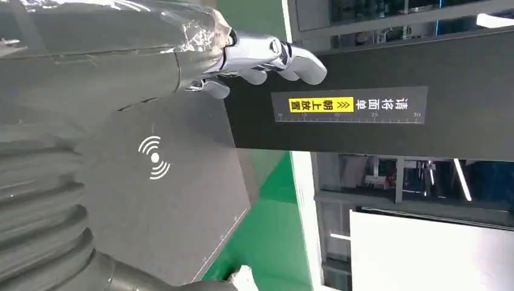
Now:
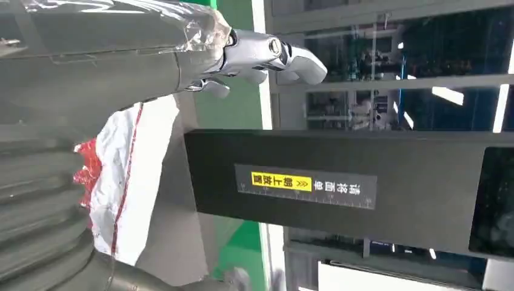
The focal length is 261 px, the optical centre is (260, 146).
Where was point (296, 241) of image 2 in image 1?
[326, 190]
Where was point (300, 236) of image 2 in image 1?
[330, 185]
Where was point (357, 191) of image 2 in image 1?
[405, 106]
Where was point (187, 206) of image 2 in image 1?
[226, 143]
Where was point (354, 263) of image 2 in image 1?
[387, 208]
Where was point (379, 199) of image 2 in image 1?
[430, 112]
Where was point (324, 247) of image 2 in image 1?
[355, 195]
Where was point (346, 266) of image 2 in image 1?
[378, 211]
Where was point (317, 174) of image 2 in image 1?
[359, 92]
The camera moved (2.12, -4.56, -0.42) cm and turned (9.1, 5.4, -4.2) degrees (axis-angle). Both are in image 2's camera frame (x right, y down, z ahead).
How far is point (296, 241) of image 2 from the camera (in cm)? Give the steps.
Same point in image 1: (326, 190)
Lens distortion: small
Corrected for the turn = (326, 190) rotated by (-9.1, -5.4, 4.2) degrees = (298, 237)
Disparity in y = 237 - 241 = -4 px, too small to triangulate
Depth by eye ≈ 313.3 cm
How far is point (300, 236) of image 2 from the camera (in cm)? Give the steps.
Same point in image 1: (330, 185)
Lens distortion: small
Corrected for the turn = (330, 185) rotated by (-9.1, -5.4, 4.2) degrees = (302, 232)
Disparity in y = 232 - 236 = -4 px, too small to triangulate
Depth by eye ≈ 318.0 cm
